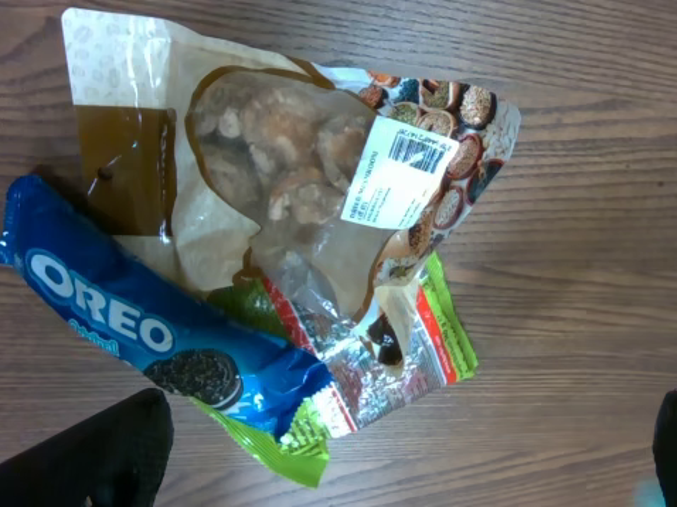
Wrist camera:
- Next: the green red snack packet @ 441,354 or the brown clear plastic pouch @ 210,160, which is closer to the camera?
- Should be the brown clear plastic pouch.
